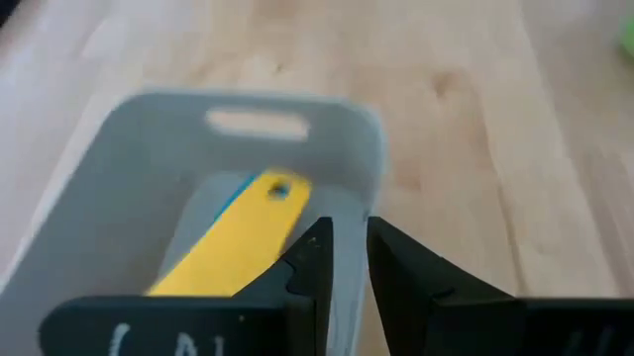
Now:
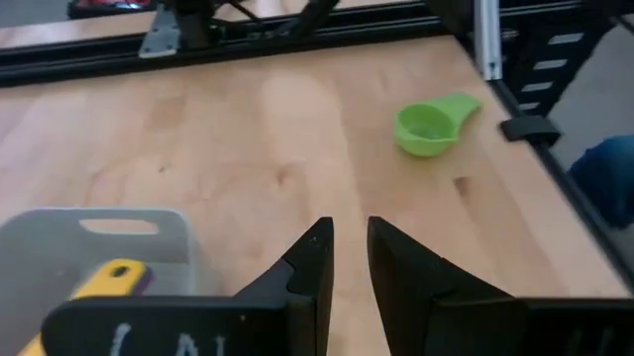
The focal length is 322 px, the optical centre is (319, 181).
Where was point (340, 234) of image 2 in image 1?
[532, 168]
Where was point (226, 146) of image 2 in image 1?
[359, 45]
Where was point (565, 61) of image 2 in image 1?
out of view
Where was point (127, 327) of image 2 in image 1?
on the gripper
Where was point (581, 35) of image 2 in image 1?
out of view
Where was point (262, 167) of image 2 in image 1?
[410, 73]
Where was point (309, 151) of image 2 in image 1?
[475, 56]
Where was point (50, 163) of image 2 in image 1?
[149, 56]
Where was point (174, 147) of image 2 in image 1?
[292, 43]
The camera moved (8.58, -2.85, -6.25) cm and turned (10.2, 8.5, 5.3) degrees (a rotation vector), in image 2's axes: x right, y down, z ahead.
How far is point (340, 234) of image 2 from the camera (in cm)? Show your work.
Match in image 1: (532, 168)
Lens distortion: small
Without the rotation = (532, 168) rotated by (-10.2, -8.5, -5.3) degrees = (470, 208)
Disparity in x = 470 − 340 = 130 px
Pixels from centre = 470 − 319 = 151 px
Depth = (focal length × move right − pixels from centre × move ahead) / disparity = (322 × 8.58 − 151 × (-6.25)) / 130 = (2762.76 − (-943.75)) / 130 = 3706.51 / 130 = 28.5 cm
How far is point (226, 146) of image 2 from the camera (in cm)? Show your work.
Match in image 1: (359, 45)
Lens distortion: small
Without the rotation = (359, 45) rotated by (-10.2, -8.5, -5.3) degrees = (301, 108)
Disparity in x = 301 − 226 = 75 px
Pixels from centre = 301 − 319 = -18 px
Depth = (focal length × move right − pixels from centre × move ahead) / disparity = (322 × 8.58 − (-18) × (-6.25)) / 75 = (2762.76 − 112.5) / 75 = 2650.26 / 75 = 35.3 cm
